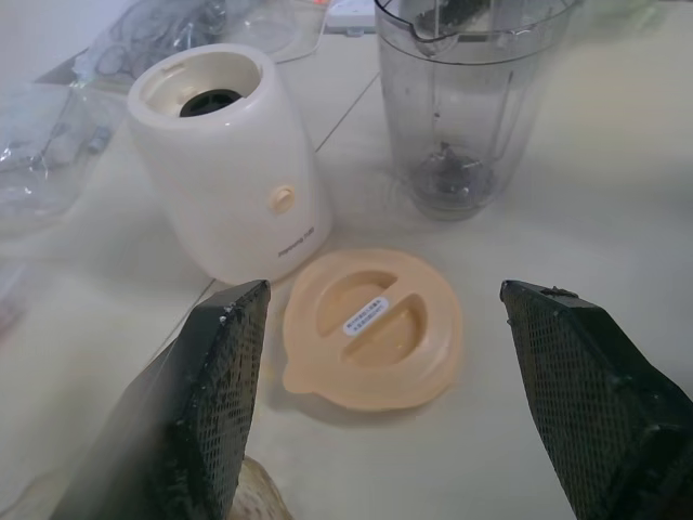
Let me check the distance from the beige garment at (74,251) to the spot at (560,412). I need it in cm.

This image doesn't seem to have a beige garment in it.

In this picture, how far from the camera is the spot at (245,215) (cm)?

It's about 29.9 cm away.

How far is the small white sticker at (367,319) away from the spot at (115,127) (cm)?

Estimated: 41.5 cm.

